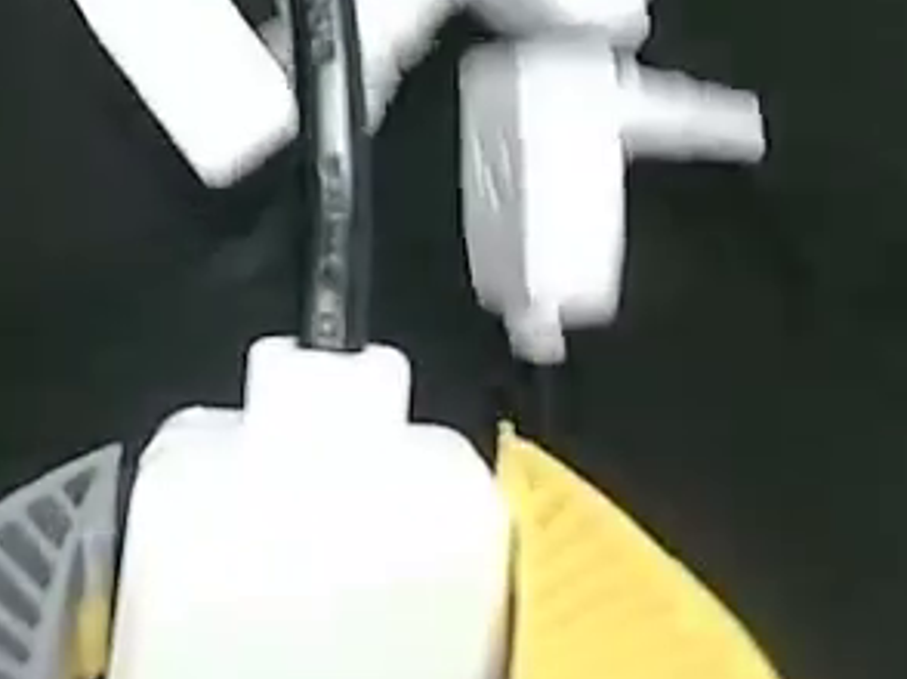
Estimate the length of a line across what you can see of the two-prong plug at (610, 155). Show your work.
Physical size ≈ 5.4 cm
Edges: (610, 50), (610, 322)
Size in the image = 322 - 50 = 272 px
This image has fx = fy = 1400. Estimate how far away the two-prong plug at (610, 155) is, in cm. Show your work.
Distance from the camera = focal length · physical size / size in the image = 1400 · 5.4 / 272 = 27.8 cm
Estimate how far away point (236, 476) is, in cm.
11.2
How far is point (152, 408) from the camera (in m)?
0.264
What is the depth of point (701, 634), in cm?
10.3
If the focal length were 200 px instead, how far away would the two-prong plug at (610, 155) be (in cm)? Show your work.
Distance from the camera = focal length · physical size / size in the image = 200 · 5.4 / 272 = 4.0 cm
